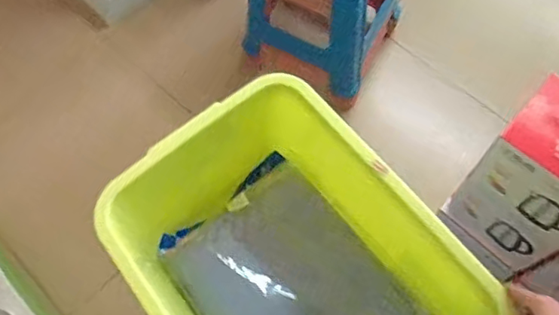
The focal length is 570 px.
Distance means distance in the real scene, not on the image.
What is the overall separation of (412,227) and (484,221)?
18.19 inches

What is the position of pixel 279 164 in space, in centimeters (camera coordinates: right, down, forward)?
(0.1, 1.2, 107.4)

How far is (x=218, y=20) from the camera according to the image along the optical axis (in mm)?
1770

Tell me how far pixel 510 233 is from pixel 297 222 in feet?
1.53

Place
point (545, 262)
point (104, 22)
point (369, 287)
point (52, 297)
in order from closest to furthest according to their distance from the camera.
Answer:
point (369, 287)
point (545, 262)
point (52, 297)
point (104, 22)

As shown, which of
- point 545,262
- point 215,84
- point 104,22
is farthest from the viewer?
point 104,22

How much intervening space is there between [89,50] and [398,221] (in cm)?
140.0

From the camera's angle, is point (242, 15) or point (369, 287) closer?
point (369, 287)

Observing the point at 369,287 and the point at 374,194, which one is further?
the point at 369,287

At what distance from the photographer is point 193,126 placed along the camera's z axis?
2.818 ft

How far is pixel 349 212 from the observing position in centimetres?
99.0

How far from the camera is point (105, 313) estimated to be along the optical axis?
61.82 inches

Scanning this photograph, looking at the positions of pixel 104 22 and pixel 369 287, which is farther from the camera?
pixel 104 22

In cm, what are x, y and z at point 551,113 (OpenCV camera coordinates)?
(45.9, -7.6, 95.9)

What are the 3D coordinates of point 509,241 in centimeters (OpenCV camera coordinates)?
(47.7, 17.1, 120.4)

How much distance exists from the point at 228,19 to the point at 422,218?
114.0 centimetres

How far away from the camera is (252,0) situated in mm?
1488

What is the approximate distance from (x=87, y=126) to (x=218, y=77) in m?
0.49

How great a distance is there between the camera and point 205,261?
3.270 ft

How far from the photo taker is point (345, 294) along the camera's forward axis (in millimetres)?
973

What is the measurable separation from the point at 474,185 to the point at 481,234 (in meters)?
0.19

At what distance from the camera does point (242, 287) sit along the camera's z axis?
3.227 ft

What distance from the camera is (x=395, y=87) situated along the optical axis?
188.0 cm
